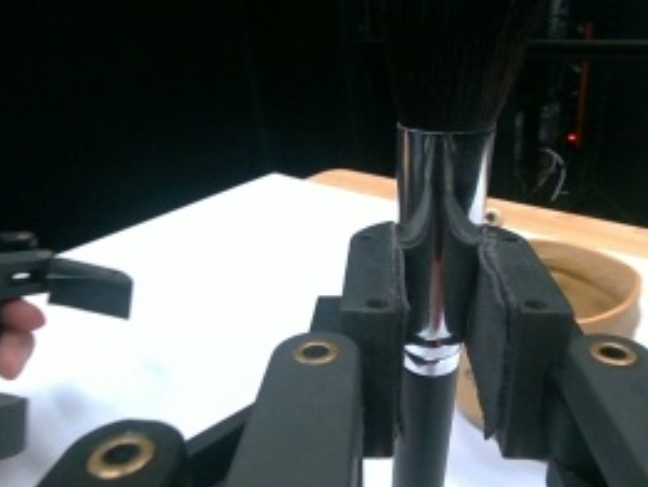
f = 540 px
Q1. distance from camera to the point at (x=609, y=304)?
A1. 0.23 m.

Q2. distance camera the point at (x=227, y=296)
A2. 0.41 m.

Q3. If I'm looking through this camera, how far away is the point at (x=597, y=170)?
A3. 1.73 m.

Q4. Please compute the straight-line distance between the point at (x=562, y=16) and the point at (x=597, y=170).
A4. 0.56 m.

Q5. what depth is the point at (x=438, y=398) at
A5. 0.11 m.

